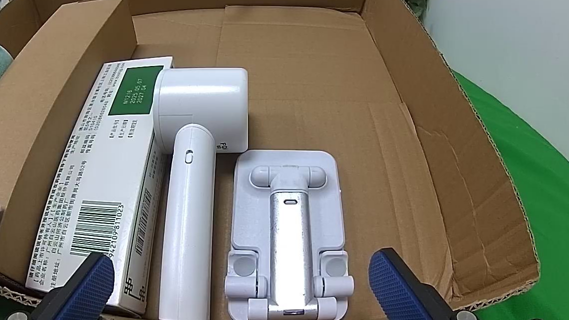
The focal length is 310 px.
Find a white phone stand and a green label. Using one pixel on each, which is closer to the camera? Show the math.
White phone stand: pixel (288, 257), depth: about 14.9 cm
Green label: pixel (135, 92), depth: about 19.8 cm
Depths: 14.9 < 19.8
Closer to the camera: white phone stand
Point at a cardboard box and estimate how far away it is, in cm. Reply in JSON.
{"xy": [346, 77], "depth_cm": 25.7}
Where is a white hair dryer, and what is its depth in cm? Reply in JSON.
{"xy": [199, 106], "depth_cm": 17.1}
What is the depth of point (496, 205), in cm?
12.3
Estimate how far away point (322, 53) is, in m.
0.277
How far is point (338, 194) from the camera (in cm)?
17.7
